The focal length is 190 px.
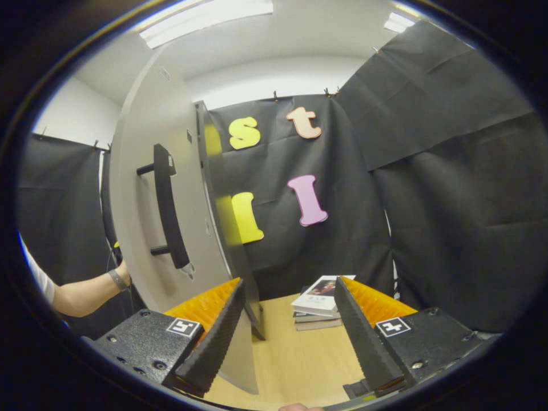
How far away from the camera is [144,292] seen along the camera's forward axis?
105mm

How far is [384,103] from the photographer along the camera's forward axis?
1.974ft

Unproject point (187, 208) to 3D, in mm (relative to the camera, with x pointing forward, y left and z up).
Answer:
(295, 152, -4)

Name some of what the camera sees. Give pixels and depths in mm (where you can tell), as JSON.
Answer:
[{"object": "table", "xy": [293, 354]}, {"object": "books", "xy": [318, 302], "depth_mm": 522}, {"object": "cabinet door", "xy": [150, 188], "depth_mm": 171}]

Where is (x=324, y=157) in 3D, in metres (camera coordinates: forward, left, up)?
(0.914, -0.265, 0.290)

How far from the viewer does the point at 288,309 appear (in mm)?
699

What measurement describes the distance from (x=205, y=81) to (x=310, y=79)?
35.24 inches

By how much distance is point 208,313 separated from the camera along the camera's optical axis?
0.288 ft

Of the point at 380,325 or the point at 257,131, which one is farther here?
the point at 257,131

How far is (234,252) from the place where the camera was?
0.512 m

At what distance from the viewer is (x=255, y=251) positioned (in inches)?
35.59

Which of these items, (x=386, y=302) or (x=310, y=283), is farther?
(x=310, y=283)

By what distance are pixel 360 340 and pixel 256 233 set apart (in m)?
0.863

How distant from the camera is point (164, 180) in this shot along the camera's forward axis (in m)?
0.154

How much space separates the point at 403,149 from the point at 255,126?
2.676 ft

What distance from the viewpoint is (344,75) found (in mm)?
1004

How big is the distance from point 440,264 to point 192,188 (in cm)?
95.1
